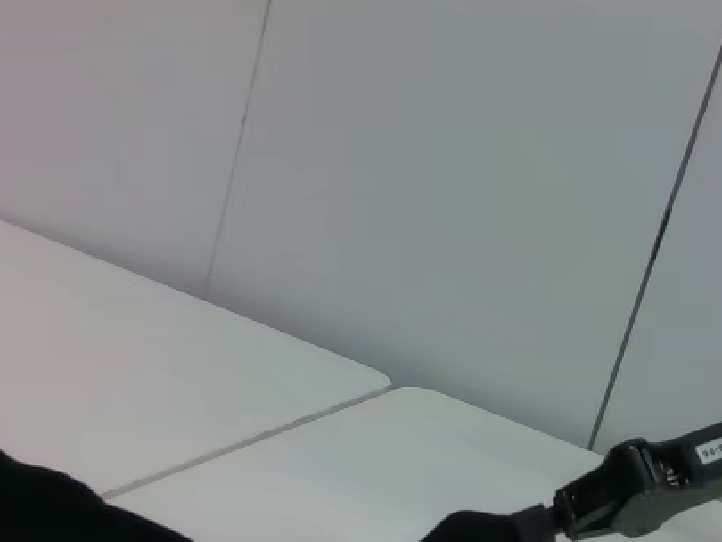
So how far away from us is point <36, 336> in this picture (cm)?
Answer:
79.1
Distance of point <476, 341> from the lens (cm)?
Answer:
92.2
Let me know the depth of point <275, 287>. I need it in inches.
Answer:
39.0
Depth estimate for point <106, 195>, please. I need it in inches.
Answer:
41.1
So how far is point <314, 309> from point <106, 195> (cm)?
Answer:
23.3
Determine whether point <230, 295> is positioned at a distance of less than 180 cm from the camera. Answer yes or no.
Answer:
yes
